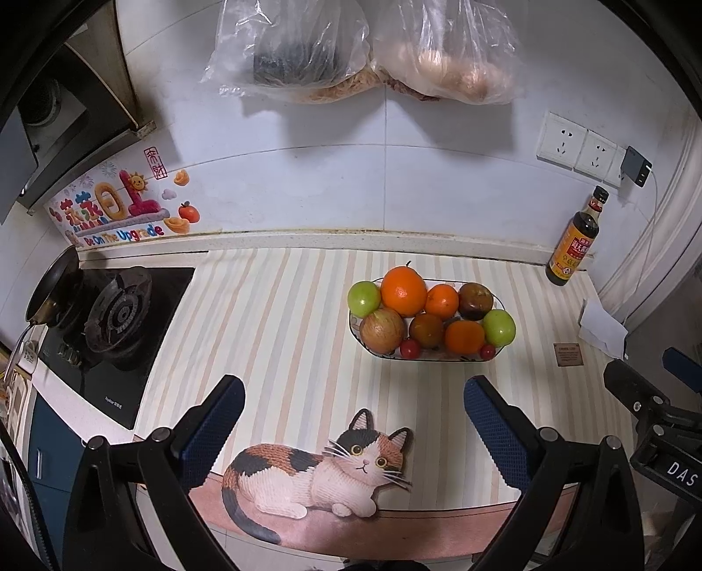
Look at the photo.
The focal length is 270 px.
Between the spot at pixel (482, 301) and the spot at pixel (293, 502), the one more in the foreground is the spot at pixel (293, 502).
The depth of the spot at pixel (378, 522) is 0.270 metres.
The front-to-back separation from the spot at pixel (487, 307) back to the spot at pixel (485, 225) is 0.085 metres.
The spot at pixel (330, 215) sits 0.513 metres from the camera.
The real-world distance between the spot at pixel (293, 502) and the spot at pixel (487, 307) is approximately 0.418 metres.
